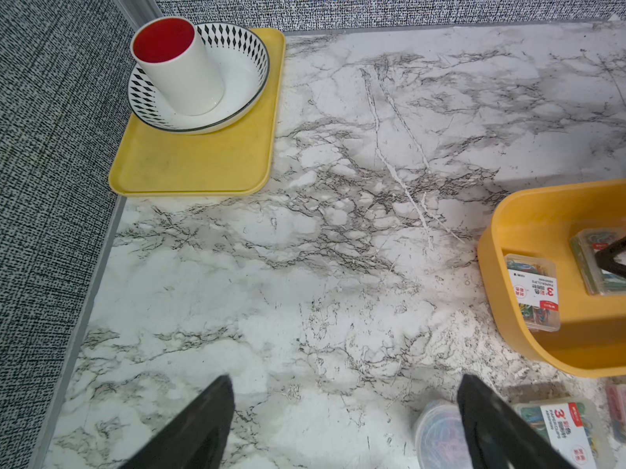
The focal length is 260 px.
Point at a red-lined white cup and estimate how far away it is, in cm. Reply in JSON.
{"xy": [167, 47], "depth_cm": 33.6}
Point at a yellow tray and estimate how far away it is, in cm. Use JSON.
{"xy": [217, 163], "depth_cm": 36.1}
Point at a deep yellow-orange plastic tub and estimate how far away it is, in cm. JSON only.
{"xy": [621, 334], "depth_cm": 27.3}
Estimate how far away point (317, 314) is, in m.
0.292
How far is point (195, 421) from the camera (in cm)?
7.2
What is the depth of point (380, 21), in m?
0.460
